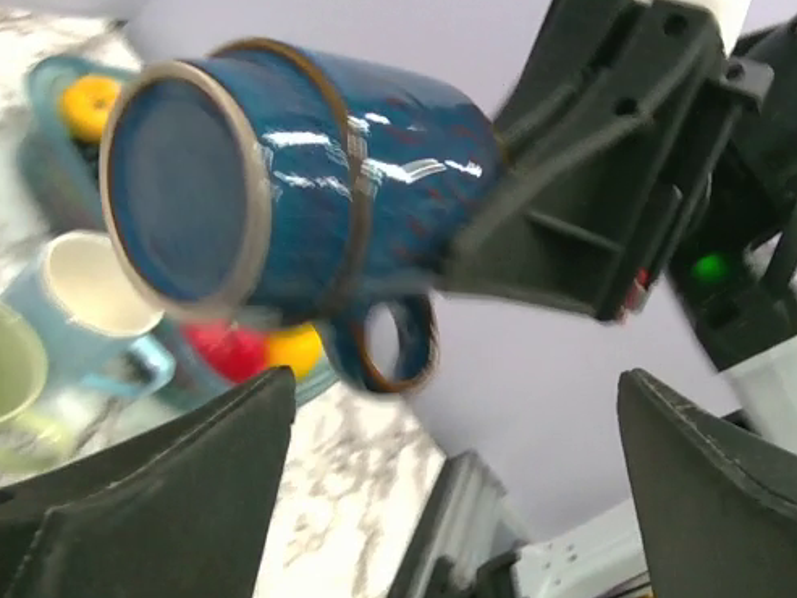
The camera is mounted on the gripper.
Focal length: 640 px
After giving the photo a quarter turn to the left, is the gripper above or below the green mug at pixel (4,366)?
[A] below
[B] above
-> [B]
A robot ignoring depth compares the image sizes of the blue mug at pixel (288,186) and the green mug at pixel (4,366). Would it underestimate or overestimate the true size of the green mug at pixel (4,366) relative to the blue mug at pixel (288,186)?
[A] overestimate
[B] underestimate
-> [B]
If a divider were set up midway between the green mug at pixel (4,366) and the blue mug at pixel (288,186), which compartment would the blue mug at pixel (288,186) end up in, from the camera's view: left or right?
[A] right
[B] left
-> [A]
